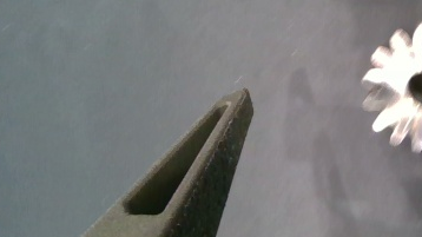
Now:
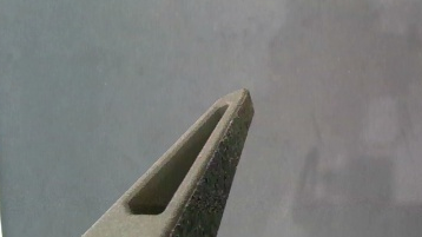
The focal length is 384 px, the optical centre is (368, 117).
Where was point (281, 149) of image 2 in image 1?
hidden
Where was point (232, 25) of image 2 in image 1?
[27, 18]
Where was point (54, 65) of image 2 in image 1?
out of view
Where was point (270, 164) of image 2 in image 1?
hidden
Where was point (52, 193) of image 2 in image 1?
out of view
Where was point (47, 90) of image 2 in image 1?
out of view
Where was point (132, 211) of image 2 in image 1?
on the gripper
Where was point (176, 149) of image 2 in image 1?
on the gripper
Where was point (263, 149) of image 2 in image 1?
hidden
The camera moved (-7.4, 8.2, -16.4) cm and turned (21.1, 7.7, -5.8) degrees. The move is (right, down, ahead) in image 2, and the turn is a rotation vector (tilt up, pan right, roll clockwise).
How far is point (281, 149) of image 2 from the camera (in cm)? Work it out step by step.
In image 1: hidden, so can't triangulate
Estimated depth ≈ 33.4 cm
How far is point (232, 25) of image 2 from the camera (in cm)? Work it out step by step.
In image 1: (27, 18)
Lens distortion: too large to triangulate
Estimated depth ≈ 34.0 cm
